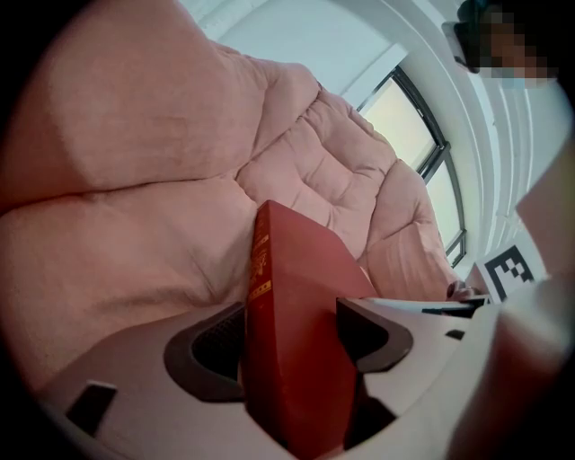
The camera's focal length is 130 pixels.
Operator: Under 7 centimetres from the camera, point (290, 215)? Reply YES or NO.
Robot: NO
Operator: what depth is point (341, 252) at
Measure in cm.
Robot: 15.7 centimetres
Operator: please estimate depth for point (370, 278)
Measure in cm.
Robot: 25.3 centimetres
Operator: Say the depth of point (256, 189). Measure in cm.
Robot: 24.3 centimetres
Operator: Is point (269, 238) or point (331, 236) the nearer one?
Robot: point (269, 238)
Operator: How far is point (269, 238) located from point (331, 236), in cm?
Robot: 9.8 centimetres
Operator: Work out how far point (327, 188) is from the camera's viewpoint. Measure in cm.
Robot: 33.9 centimetres
